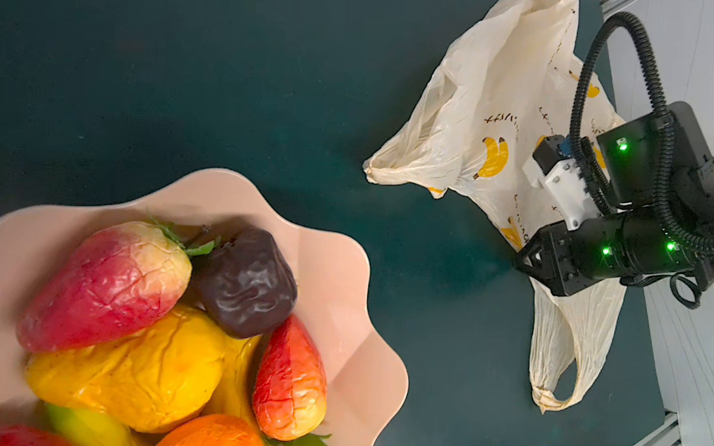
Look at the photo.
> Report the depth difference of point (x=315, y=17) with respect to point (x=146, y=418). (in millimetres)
Depth difference is 160 mm.
